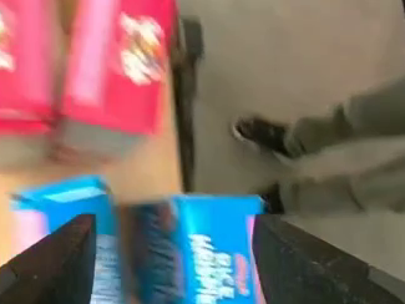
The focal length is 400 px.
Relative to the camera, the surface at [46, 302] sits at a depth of 0.2 ft.
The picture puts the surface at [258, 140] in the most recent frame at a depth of 4.9 ft.
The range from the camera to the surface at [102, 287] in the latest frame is 0.5 ft.
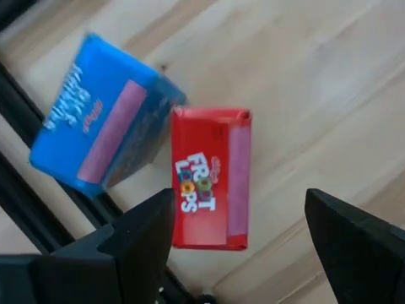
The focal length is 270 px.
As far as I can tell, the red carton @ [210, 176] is 0.4 ft from the camera.
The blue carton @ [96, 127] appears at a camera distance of 0.4 ft.
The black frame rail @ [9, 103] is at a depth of 0.8 ft.
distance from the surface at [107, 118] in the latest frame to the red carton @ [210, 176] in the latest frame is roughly 0.2 ft
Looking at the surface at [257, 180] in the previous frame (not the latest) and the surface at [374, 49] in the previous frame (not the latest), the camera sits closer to the surface at [257, 180] in the previous frame (not the latest).
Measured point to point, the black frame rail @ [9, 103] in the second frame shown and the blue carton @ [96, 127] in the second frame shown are 0.6 ft apart.
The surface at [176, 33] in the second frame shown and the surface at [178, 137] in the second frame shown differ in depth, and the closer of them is the surface at [178, 137] in the second frame shown.
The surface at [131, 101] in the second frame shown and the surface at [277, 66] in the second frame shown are 0.5 ft apart.
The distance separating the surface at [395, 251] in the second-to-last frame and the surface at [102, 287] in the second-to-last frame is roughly 6.0 ft.
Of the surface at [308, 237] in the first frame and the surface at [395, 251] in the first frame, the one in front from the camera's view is the surface at [308, 237] in the first frame.
